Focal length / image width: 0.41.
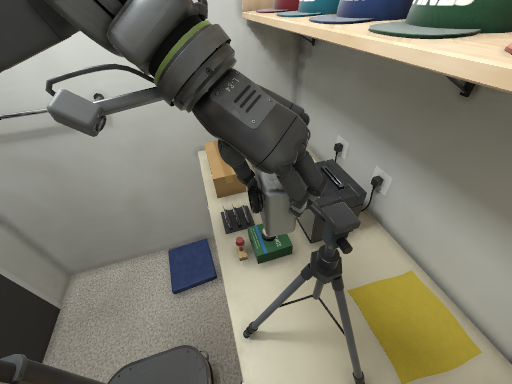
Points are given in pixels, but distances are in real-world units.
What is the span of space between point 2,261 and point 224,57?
170.3cm

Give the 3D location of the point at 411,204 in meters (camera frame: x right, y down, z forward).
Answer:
(0.471, 0.038, 0.670)

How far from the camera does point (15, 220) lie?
122.3 centimetres

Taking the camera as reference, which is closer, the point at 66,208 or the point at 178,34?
the point at 178,34

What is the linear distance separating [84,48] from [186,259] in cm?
129.3

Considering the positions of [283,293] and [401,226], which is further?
[401,226]

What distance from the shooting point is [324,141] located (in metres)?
1.062

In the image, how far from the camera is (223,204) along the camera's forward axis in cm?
93.6

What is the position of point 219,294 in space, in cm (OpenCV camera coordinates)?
(-24.0, 67.3, 145.3)

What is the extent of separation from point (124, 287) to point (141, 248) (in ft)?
0.894

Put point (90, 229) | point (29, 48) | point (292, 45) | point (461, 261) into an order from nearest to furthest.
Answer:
1. point (29, 48)
2. point (461, 261)
3. point (292, 45)
4. point (90, 229)

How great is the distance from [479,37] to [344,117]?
595 millimetres

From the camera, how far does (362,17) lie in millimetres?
474

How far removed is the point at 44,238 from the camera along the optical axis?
135.0 cm

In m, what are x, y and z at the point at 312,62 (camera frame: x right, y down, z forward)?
(0.256, -0.587, 1.003)

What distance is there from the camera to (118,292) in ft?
4.919

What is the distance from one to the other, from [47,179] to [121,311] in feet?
2.933

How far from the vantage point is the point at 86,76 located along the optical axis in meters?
0.915

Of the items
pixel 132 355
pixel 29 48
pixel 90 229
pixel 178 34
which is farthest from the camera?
pixel 90 229

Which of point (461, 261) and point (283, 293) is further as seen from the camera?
point (461, 261)

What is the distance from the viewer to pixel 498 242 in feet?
1.568

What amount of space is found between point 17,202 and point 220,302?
1.242m

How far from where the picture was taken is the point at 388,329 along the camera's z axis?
568mm
